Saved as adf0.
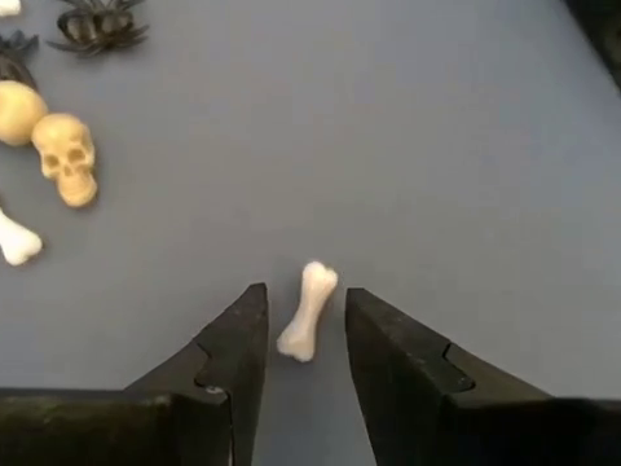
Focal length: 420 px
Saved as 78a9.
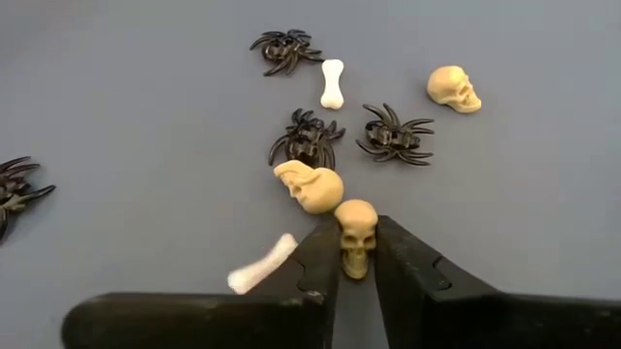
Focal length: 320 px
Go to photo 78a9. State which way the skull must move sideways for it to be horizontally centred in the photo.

Left.

